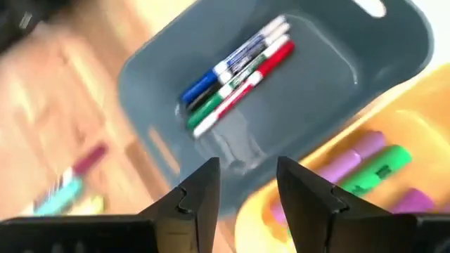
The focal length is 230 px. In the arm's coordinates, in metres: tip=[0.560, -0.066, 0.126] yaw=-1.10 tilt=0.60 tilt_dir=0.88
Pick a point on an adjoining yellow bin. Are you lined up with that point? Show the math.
Adjoining yellow bin: at (435, 98)
Spot straight below the gripper: (269, 168)
Offset right in the picture ~ 0.135 m
Offset up in the picture ~ 0.055 m
Picture right, in the arm's axes = (cos(yaw), sin(yaw)) = (cos(-1.10), sin(-1.10)) = (0.454, -0.891)
Picture up, in the arm's axes = (-sin(yaw), cos(yaw)) = (0.891, 0.454)
Move = offset right * picture right + offset up * picture up = 0.135 * (0.454, -0.891) + 0.055 * (0.891, 0.454) = (0.110, -0.095) m
Goal = tip + move = (0.560, -0.066) + (0.110, -0.095) = (0.670, -0.161) m
Length of the move = sqrt(0.110**2 + (-0.095)**2) = 0.145 m
Lined up (within 0.02 m)? 0.145 >= 0.02, so no
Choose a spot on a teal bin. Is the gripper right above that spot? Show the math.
Teal bin: at (162, 83)
Spot straight below the gripper: (269, 168)
Offset right in the picture ~ -0.097 m
Offset up in the picture ~ 0.081 m
Picture right, in the arm's axes = (cos(yaw), sin(yaw)) = (cos(-1.10), sin(-1.10)) = (0.454, -0.891)
Picture up, in the arm's axes = (-sin(yaw), cos(yaw)) = (0.891, 0.454)
Move = offset right * picture right + offset up * picture up = -0.097 * (0.454, -0.891) + 0.081 * (0.891, 0.454) = (0.028, 0.123) m
Goal = tip + move = (0.560, -0.066) + (0.028, 0.123) = (0.588, 0.057) m
Length of the move = sqrt(0.028**2 + 0.123**2) = 0.126 m
Lined up (within 0.02 m)? 0.126 >= 0.02, so no
